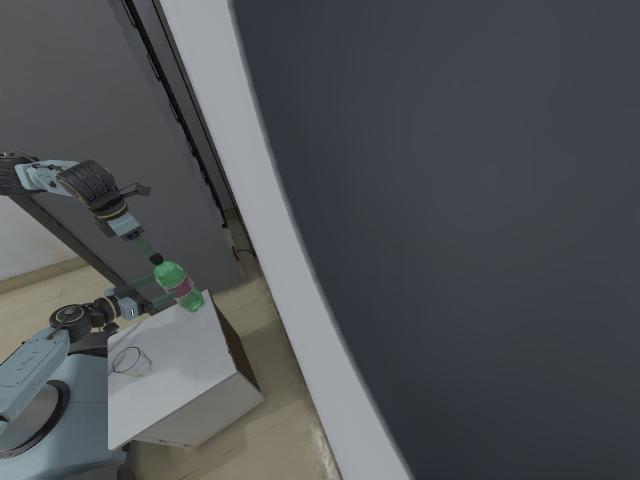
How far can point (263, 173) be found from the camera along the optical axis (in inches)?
0.95

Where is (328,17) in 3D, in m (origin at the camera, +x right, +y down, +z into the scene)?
(0.006, -0.156, 0.171)

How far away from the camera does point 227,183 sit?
1732 mm

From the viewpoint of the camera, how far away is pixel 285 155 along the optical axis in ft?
1.363

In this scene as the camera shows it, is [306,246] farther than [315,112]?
Yes

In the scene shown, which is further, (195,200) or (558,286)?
(195,200)

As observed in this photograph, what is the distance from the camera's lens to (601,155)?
73mm

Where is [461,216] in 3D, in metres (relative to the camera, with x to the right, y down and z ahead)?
(0.074, -0.012, 0.127)

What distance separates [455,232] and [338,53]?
5.88 inches

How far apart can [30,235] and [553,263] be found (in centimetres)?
221.5

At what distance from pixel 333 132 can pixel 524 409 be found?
235mm

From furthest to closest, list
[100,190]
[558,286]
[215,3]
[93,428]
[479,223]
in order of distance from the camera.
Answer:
1. [93,428]
2. [100,190]
3. [479,223]
4. [558,286]
5. [215,3]

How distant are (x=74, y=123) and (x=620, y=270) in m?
1.086

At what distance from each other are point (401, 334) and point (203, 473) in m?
1.150

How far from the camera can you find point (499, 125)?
0.096 meters

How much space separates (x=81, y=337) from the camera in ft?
1.930

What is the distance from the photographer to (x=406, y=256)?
187mm

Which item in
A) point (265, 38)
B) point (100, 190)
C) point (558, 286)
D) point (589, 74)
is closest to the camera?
point (589, 74)

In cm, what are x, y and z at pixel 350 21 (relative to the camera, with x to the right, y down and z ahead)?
(1.9, -13.6, 15.2)

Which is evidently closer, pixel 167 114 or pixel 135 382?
pixel 135 382

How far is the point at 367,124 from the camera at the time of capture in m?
0.174

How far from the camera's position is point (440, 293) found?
0.542ft

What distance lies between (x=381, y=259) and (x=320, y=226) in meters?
0.161
